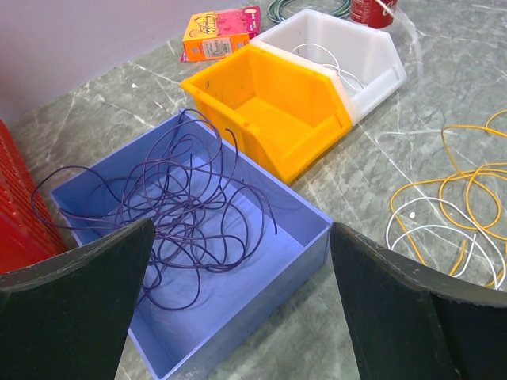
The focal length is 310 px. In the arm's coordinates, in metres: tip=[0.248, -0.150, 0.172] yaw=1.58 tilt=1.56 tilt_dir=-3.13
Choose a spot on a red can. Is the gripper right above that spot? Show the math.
Red can: at (367, 12)
Spot straight below the gripper: (263, 302)
Offset right in the picture ≈ 0.159 m
Offset up in the picture ≈ 0.408 m
Picture right, in the arm's axes = (cos(yaw), sin(yaw)) = (cos(1.58), sin(1.58)) = (-0.009, 1.000)
Picture up, in the arm's axes = (-sin(yaw), cos(yaw)) = (-1.000, -0.009)
Move = offset right · picture right + offset up · picture up = 0.159 · (-0.009, 1.000) + 0.408 · (-1.000, -0.009) = (-0.409, 0.155) m
Target = tip + move = (0.248, -0.150) + (-0.409, 0.155) = (-0.161, 0.005) m
Distance to move = √((-0.409)² + 0.155²) = 0.437 m
Lined up (within 0.02 m)? 0.437 ≥ 0.02, so no
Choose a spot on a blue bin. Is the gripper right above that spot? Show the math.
Blue bin: at (184, 343)
Spot straight below the gripper: (263, 302)
Offset right in the picture ≈ -0.076 m
Offset up in the picture ≈ -0.015 m
Picture right, in the arm's axes = (cos(yaw), sin(yaw)) = (cos(1.58), sin(1.58)) = (-0.009, 1.000)
Picture up, in the arm's axes = (-sin(yaw), cos(yaw)) = (-1.000, -0.009)
Move = offset right · picture right + offset up · picture up = -0.076 · (-0.009, 1.000) + (-0.015) · (-1.000, -0.009) = (0.016, -0.076) m
Target = tip + move = (0.248, -0.150) + (0.016, -0.076) = (0.264, -0.226) m
Distance to move = √(0.016² + (-0.076)²) = 0.078 m
Lined up (within 0.02 m)? 0.078 ≥ 0.02, so no
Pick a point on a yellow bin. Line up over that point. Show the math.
Yellow bin: at (282, 108)
Spot straight below the gripper: (263, 302)
Offset right in the picture ≈ 0.025 m
Offset up in the picture ≈ 0.293 m
Picture right, in the arm's axes = (cos(yaw), sin(yaw)) = (cos(1.58), sin(1.58)) = (-0.009, 1.000)
Picture up, in the arm's axes = (-sin(yaw), cos(yaw)) = (-1.000, -0.009)
Move = offset right · picture right + offset up · picture up = 0.025 · (-0.009, 1.000) + 0.293 · (-1.000, -0.009) = (-0.293, 0.022) m
Target = tip + move = (0.248, -0.150) + (-0.293, 0.022) = (-0.045, -0.128) m
Distance to move = √((-0.293)² + 0.022²) = 0.294 m
Lined up before the move (within 0.02 m)? 0.294 ≥ 0.02, so no
